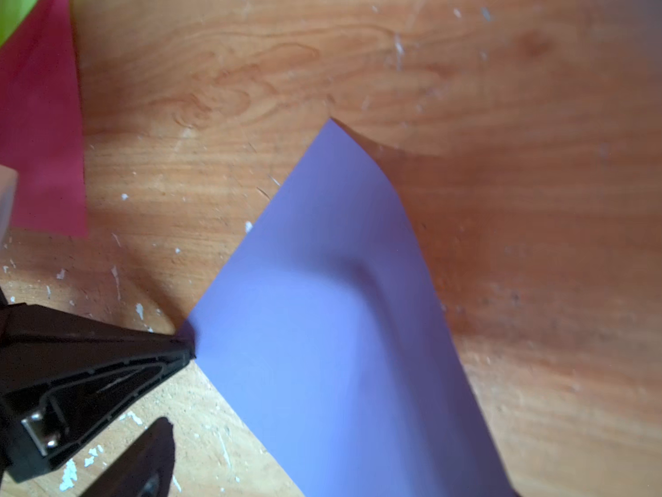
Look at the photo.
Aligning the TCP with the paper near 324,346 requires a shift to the right.
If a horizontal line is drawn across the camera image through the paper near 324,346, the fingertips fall below it.
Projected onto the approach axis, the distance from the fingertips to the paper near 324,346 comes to 2 in.
